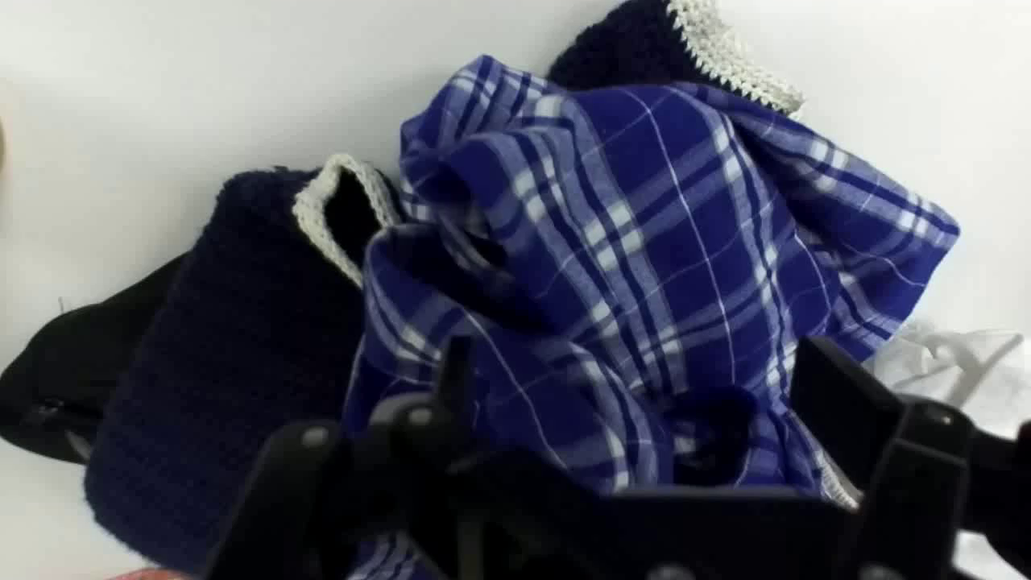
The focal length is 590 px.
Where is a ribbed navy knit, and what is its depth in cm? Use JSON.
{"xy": [238, 371], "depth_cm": 30.1}
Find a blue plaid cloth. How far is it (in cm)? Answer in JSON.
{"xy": [646, 234], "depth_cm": 24.9}
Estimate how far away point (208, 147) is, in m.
0.329
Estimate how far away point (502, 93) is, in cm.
24.8
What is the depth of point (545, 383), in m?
0.213
